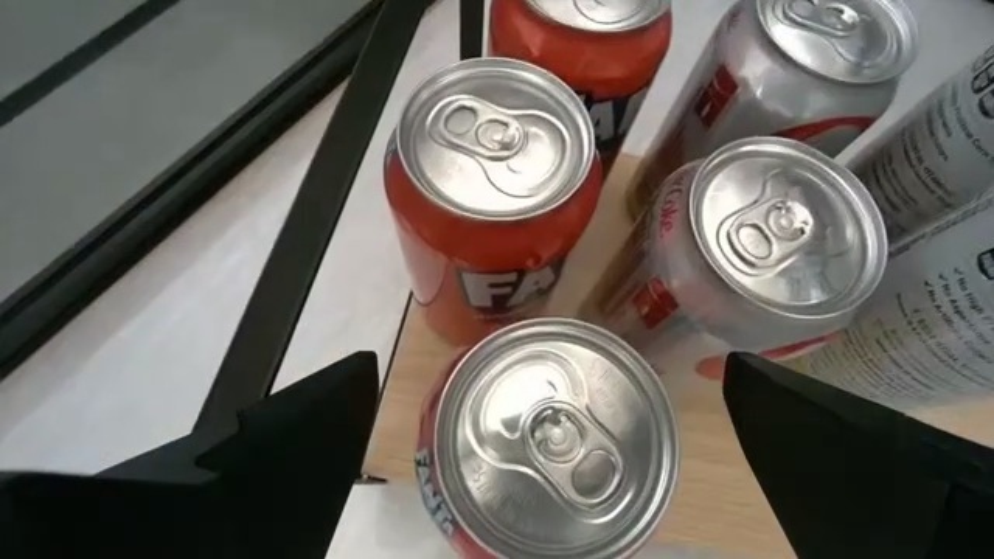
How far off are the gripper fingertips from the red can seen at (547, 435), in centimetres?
My estimate: 1.4 centimetres.
